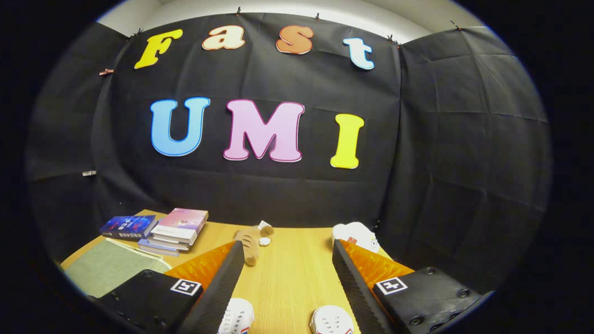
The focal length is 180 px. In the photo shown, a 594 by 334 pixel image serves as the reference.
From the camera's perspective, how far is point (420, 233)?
75.8 centimetres

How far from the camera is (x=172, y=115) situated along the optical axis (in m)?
0.724

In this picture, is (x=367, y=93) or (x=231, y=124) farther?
(x=367, y=93)

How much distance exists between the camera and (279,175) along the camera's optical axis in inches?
33.98

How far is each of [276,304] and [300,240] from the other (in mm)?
357

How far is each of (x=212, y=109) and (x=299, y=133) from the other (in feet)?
1.445

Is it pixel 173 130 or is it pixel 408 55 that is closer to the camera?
pixel 173 130

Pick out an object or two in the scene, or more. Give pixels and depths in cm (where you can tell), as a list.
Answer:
- small tan plush toy [252,242]: 56.9 cm
- wooden table [287,289]: 39.5 cm
- dark book [128,227]
- green mat [109,267]

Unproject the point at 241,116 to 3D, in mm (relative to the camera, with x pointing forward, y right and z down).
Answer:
(789, -257, -266)

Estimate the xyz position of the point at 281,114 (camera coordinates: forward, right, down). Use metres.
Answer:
(0.822, -0.071, -0.285)

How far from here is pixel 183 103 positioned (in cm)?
72.5

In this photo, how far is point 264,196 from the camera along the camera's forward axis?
2.826 feet

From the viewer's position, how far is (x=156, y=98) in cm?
68.5

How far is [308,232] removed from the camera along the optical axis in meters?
0.748

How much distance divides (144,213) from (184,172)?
40.1cm

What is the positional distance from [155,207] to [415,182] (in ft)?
4.899

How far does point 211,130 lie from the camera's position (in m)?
0.774

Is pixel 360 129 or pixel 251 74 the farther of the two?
pixel 360 129
